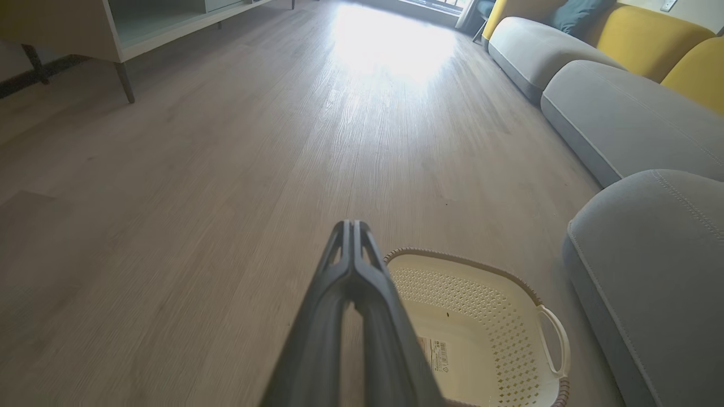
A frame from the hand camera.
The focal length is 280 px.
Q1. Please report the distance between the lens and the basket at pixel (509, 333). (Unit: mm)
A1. 506 mm

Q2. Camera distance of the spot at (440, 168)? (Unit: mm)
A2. 999 mm

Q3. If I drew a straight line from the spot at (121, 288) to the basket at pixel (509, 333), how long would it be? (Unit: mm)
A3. 727 mm

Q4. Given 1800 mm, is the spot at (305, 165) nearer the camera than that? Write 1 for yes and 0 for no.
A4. 1

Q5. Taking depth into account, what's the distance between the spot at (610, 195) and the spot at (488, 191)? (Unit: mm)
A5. 371 mm

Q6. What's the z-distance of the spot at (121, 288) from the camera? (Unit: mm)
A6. 502 mm

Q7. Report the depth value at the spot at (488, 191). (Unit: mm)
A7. 950 mm

